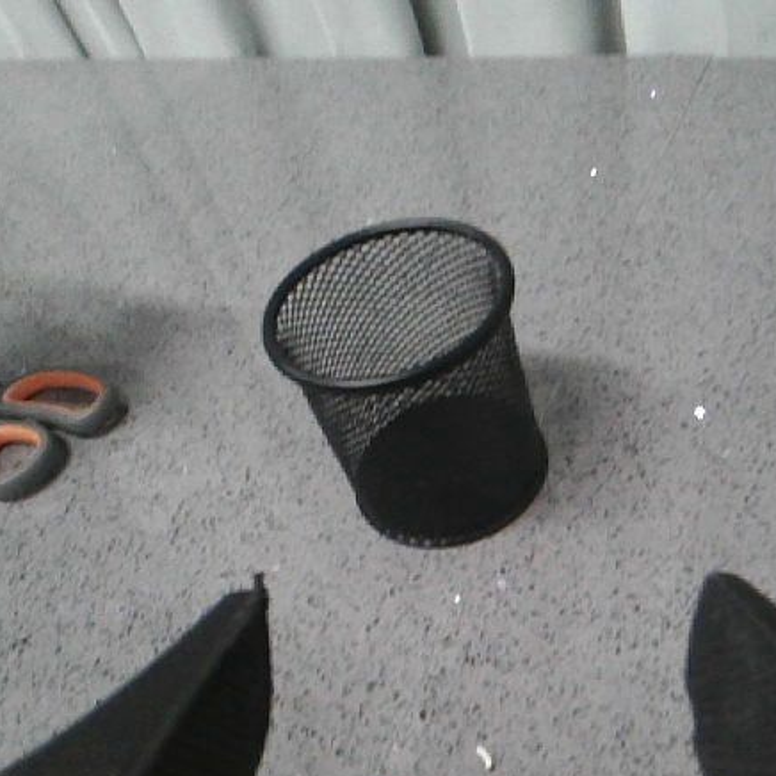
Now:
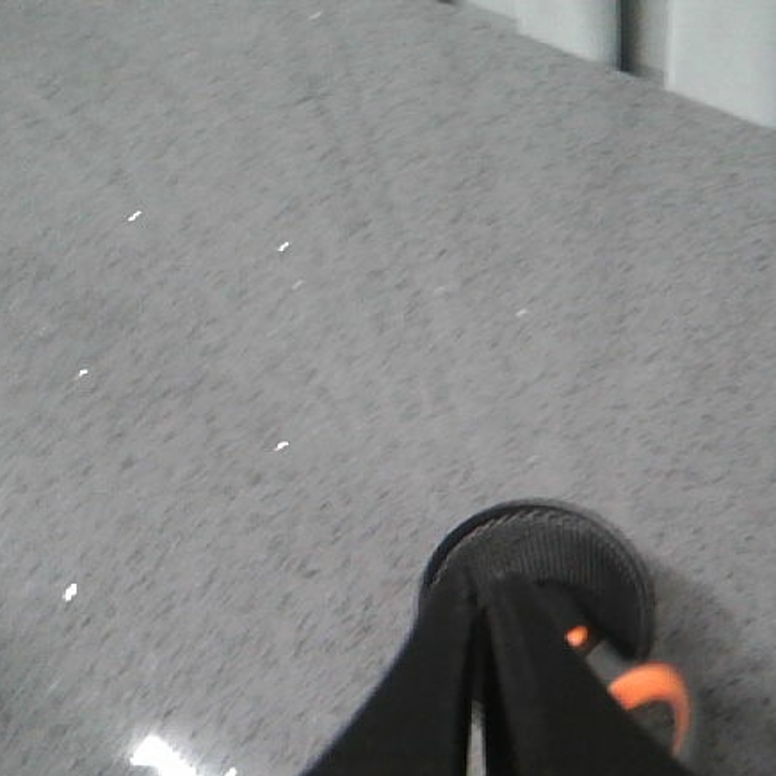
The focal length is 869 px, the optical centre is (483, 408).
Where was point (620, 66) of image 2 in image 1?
[426, 54]
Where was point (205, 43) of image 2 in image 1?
[44, 131]
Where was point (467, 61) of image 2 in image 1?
[288, 83]
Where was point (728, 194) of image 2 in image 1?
[541, 102]
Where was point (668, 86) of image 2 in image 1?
[470, 54]
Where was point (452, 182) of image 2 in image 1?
[288, 157]
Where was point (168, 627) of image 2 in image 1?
[26, 546]
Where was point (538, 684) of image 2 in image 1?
on the gripper
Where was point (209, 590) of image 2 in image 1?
[71, 503]
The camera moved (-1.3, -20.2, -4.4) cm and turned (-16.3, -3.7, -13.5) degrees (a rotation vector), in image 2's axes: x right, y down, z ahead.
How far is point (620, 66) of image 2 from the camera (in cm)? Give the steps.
Same point in image 1: (426, 54)
Lens distortion: small
Without the rotation = (426, 54) rotated by (16.3, 3.7, 13.5) degrees = (609, -278)
Shift in y = -278 - 66 = -344 px
Pixels from centre = -278 - 408 = -686 px
Depth = (focal length × move down - pixels from centre × move ahead) / shift = (869 × (-20.2) - (-686) × (-4.4)) / (-344) = (-17553.8 - 3018.4) / (-344) = -20572.2 / (-344) = 59.8 cm
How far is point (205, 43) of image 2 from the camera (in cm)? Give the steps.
Same point in image 1: (44, 131)
Lens distortion: small
Without the rotation = (44, 131) rotated by (16.3, 3.7, 13.5) degrees = (164, -270)
Shift in y = -270 - 43 = -313 px
Pixels from centre = -270 - 408 = -678 px
Depth = (focal length × move down - pixels from centre × move ahead) / shift = (869 × (-20.2) - (-678) × (-4.4)) / (-313) = (-17553.8 - 2983.2) / (-313) = -20537 / (-313) = 65.6 cm
